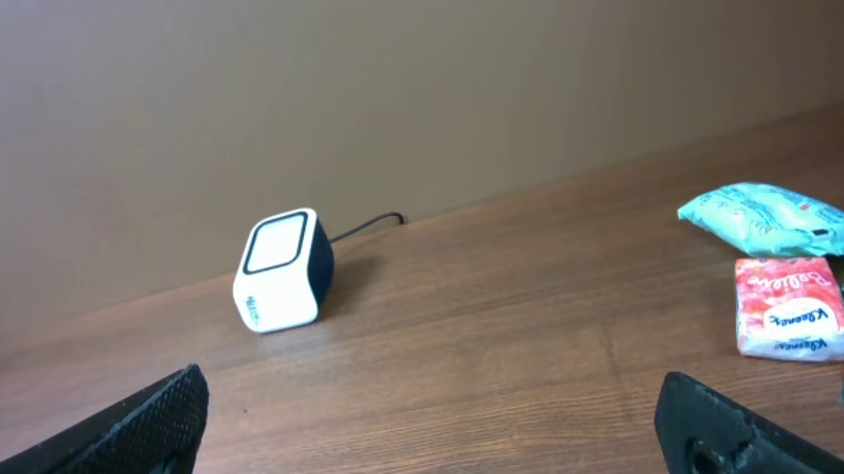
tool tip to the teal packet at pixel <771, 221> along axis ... 257 millimetres
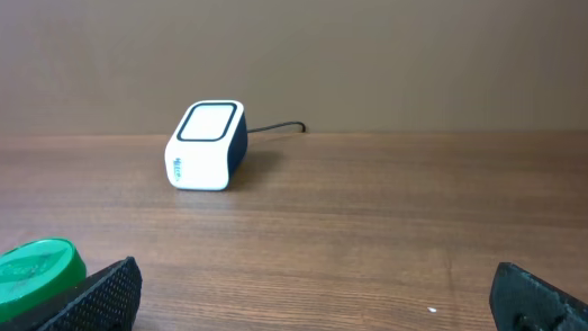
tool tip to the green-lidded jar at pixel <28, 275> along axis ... 115 millimetres
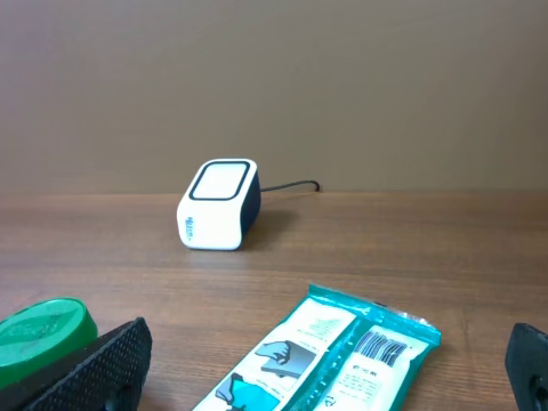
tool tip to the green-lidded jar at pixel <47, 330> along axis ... 120 millimetres
